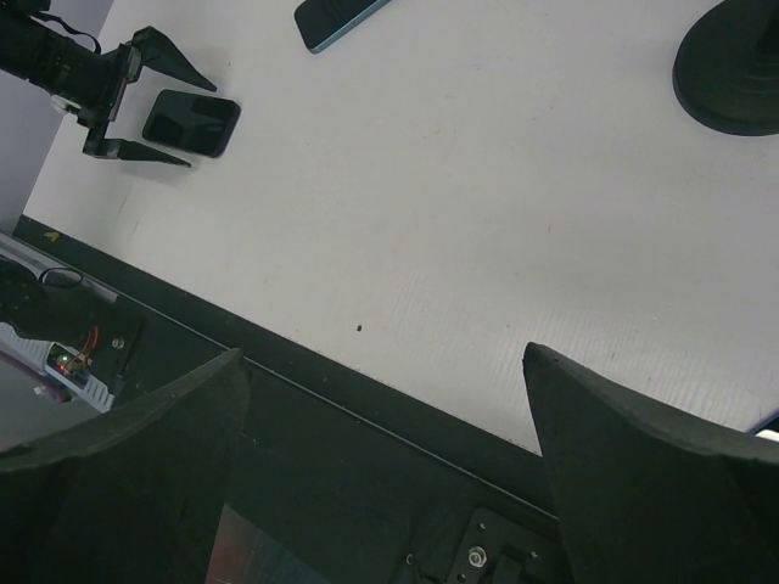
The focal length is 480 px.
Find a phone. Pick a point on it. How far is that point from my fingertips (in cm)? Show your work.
Where the fingertips would meet: pixel (386, 354), depth ≈ 14.9 cm
Phone: pixel (190, 122), depth ≈ 57.0 cm
Forward = object depth - fingertip depth = 57.0 - 14.9 = 42.1 cm
Right of the fingertips ≈ -24.1 cm
Down from the fingertips ≈ -23.0 cm
Total distance = √(forward² + right² + down²) = √(42.1² + (-24.1)² + (-23.0)²) = 53.7 cm
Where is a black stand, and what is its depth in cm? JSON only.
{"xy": [726, 67], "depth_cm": 33.8}
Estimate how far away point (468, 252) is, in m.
0.403
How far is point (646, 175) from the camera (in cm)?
35.8
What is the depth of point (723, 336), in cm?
31.9
